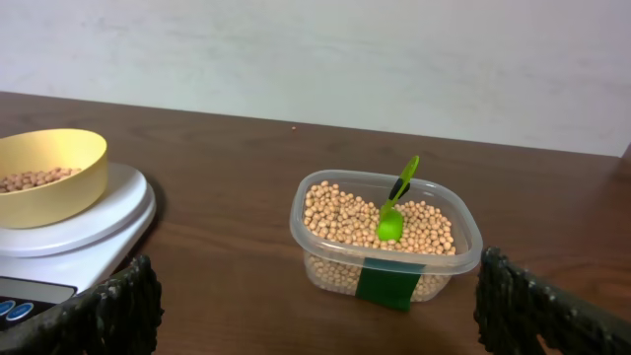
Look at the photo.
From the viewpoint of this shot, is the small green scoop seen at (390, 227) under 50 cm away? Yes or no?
yes
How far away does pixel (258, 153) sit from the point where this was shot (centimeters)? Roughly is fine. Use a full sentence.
The distance from the camera to pixel (258, 153) is 50 cm.
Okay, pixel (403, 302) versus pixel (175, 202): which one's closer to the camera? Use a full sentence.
Of pixel (403, 302) and pixel (175, 202), the camera is closer to pixel (403, 302).
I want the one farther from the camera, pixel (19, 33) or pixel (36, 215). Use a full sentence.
Checking pixel (19, 33) against pixel (36, 215), the farther from the camera turns out to be pixel (19, 33).
